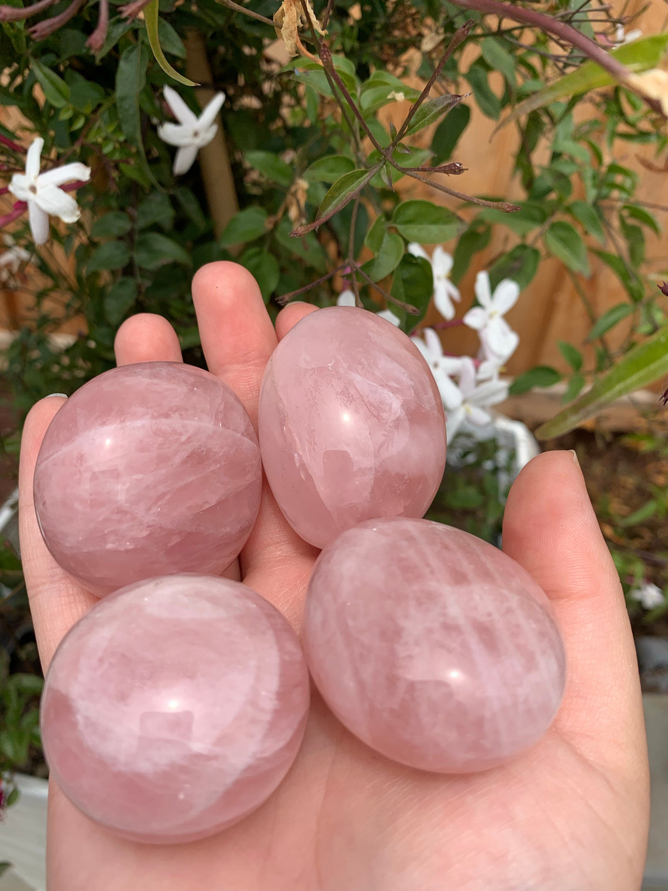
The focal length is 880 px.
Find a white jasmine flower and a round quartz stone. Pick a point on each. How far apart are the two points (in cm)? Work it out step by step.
White jasmine flower: pixel (46, 192), depth ≈ 22.4 cm
Round quartz stone: pixel (174, 707), depth ≈ 18.1 cm
Difference in the image plane ≈ 12.6 cm
Depth difference = 22.4 - 18.1 = 4.3 cm
Straight-line distance = sqrt(difference in the image plane^2 + depth difference^2) = sqrt(12.6^2 + 4.3^2) = 13.3 cm
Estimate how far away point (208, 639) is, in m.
0.190
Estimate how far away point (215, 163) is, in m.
0.274
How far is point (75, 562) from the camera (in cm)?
21.6
